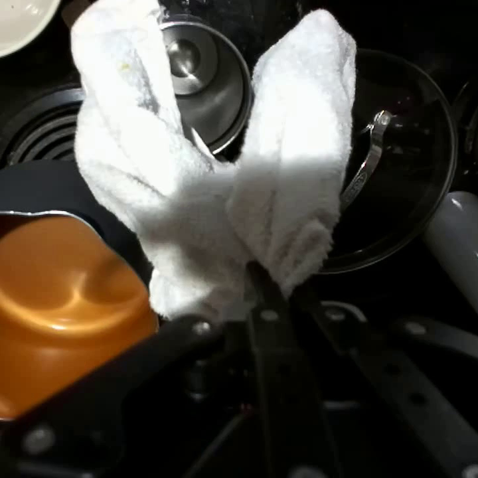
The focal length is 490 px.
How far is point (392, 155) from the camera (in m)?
0.493
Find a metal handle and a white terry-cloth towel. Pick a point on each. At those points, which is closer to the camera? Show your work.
Metal handle: pixel (376, 127), depth ≈ 43.4 cm
White terry-cloth towel: pixel (216, 216), depth ≈ 16.5 cm
Depths: 16.5 < 43.4
Answer: white terry-cloth towel
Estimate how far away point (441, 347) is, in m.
0.112
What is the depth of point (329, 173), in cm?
15.2
